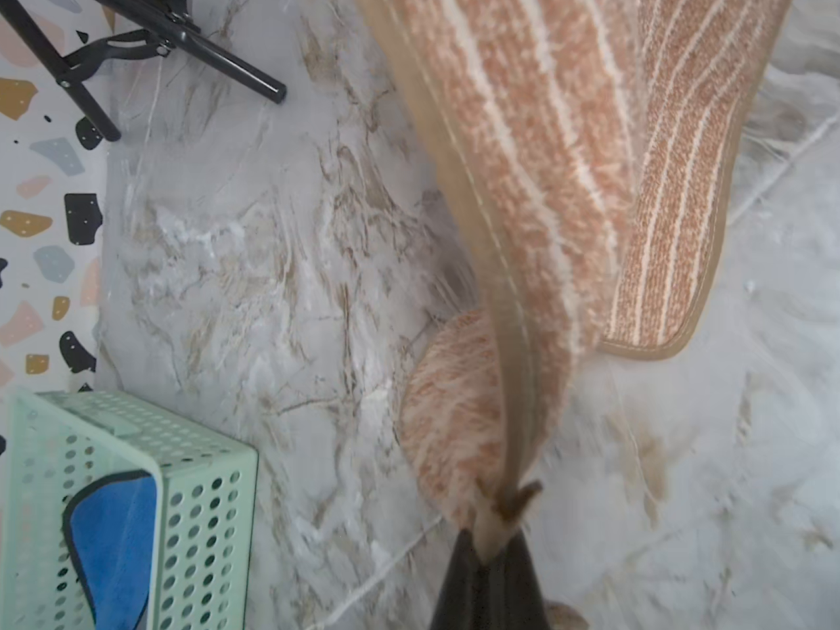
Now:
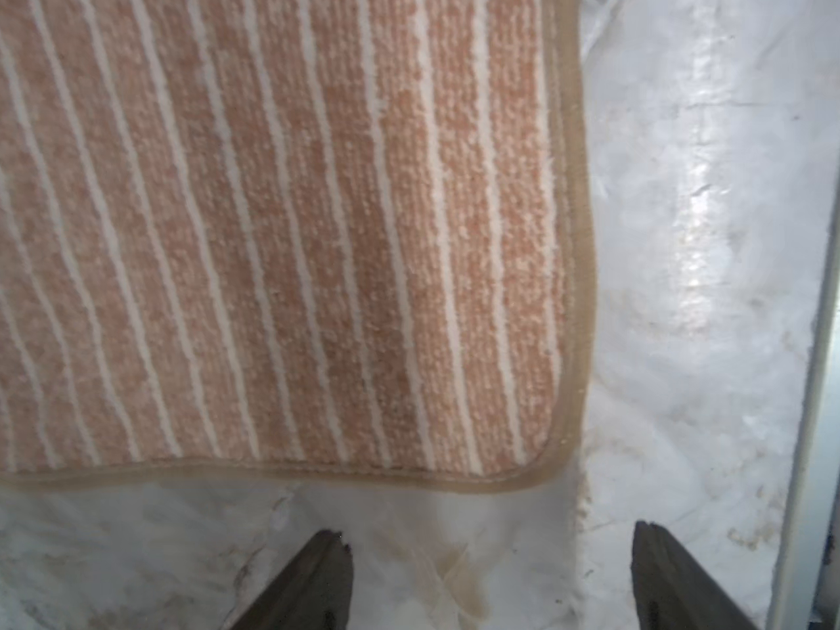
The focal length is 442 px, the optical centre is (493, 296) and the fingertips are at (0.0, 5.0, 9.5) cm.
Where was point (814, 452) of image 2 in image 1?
out of view
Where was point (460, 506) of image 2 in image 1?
[665, 408]
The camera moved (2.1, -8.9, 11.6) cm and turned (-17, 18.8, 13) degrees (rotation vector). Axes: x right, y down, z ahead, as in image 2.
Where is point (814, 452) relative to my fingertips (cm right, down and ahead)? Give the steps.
Same point in image 1: out of view, so can't triangulate
Depth: about 12.2 cm
Right of the camera: about 8.9 cm
Down from the camera: about 4.0 cm
Offset = (right, down, depth) - fingertips = (8.9, 4.0, 12.2) - (0.0, 5.0, 9.5) = (8.9, -1.0, 2.7) cm
Is that point where the fingertips would close? no
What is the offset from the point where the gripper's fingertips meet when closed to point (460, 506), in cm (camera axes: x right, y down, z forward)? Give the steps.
Same point in image 1: (665, 408)
Lens distortion: small
With the camera's turn undone = (665, 408) rotated by (17, -18.8, -13) degrees = (515, 249)
Disparity in y = 249 - 506 = -257 px
Pixels from centre = 249 - 296 = -47 px
Depth = (focal length * move down - pixels from centre * move ahead) / disparity = (442 * (-8.9) - (-47) * 11.6) / (-257) = (-3933.8 - (-545.2)) / (-257) = -3388.6 / (-257) = 13.2 cm
Right of the camera: about -1.0 cm
Down from the camera: about 5.9 cm
Offset = (right, down, depth) - fingertips = (-1.0, 5.9, 13.2) - (0.0, 5.0, 9.5) = (-1.0, 0.9, 3.7) cm
Is that point where the fingertips would close? no
